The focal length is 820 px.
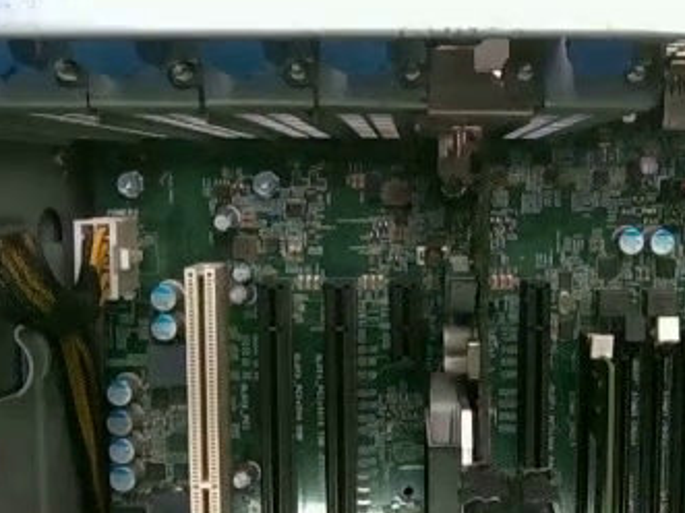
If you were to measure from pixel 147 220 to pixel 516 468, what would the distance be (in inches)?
5.54

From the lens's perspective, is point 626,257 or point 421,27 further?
point 626,257

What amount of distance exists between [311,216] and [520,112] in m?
0.12

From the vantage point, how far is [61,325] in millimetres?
207

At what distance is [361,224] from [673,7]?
6.39 inches

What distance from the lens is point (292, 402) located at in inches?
10.37

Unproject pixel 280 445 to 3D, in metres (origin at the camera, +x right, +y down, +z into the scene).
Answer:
(-0.019, 0.060, 0.263)

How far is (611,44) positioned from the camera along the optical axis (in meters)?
0.13

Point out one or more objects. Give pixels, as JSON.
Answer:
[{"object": "gpu", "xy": [462, 400]}]

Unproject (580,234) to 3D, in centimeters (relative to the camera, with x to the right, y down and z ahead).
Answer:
(7.6, -0.7, 25.2)

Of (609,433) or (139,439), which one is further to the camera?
(139,439)

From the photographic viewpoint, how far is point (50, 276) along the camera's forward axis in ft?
0.67

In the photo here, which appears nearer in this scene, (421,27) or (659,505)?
(421,27)

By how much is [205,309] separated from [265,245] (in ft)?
0.09

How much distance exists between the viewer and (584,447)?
10.05 inches

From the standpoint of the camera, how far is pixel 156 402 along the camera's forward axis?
0.27 m

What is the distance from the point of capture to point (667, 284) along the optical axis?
25.0 centimetres

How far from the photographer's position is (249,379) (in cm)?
26.4
